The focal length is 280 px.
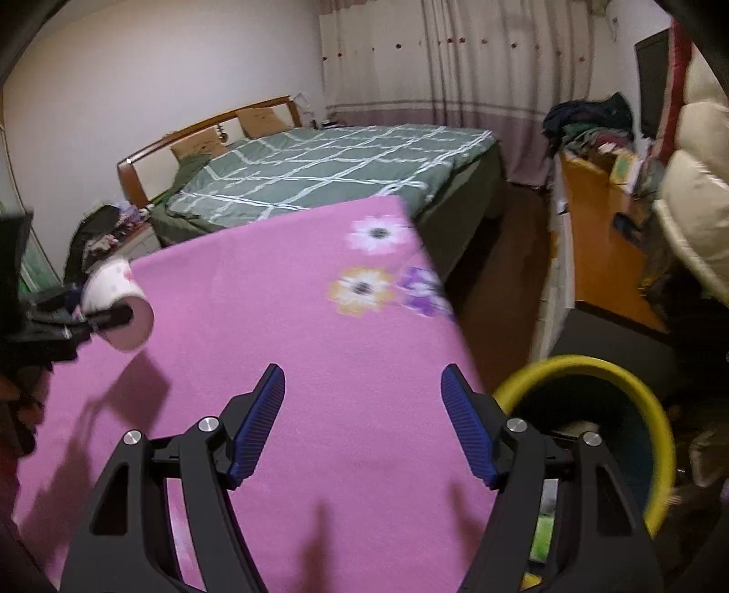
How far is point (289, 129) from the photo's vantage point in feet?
7.616

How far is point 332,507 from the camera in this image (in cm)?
12.9

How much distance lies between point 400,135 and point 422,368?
187.3 centimetres

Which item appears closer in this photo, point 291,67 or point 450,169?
point 450,169

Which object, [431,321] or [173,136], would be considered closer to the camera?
[431,321]

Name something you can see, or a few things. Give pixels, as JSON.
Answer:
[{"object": "yellow-rimmed bin", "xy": [656, 410]}]

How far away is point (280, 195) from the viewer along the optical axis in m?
1.024

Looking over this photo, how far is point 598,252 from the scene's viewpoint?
0.528 metres

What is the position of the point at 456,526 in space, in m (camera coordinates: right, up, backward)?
(0.052, -0.125, -0.110)

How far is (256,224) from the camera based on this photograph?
1.222 feet

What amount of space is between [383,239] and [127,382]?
0.329 m

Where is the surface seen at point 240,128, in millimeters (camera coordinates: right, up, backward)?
(-1126, 1584, -2079)

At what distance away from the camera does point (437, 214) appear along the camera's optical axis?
90.2cm

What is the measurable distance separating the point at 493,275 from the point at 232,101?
2655 millimetres

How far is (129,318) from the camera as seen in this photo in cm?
18.3

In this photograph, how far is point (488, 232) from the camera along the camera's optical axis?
175.6 centimetres

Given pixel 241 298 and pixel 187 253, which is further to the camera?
pixel 187 253

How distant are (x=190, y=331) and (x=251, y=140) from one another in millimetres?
2373
